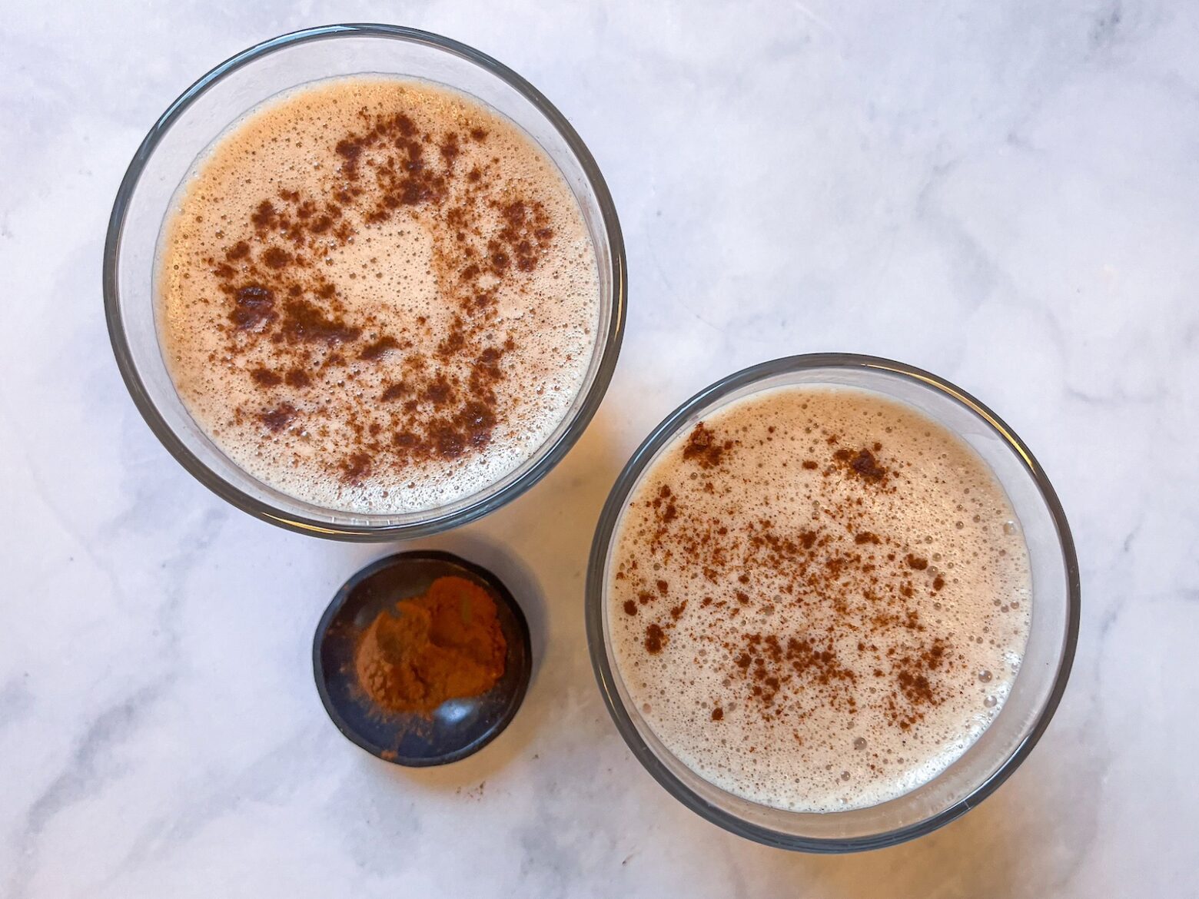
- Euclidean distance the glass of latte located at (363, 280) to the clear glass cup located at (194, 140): 0.039 metres
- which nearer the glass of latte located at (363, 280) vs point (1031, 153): The glass of latte located at (363, 280)
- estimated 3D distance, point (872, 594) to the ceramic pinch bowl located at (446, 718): 0.086 metres
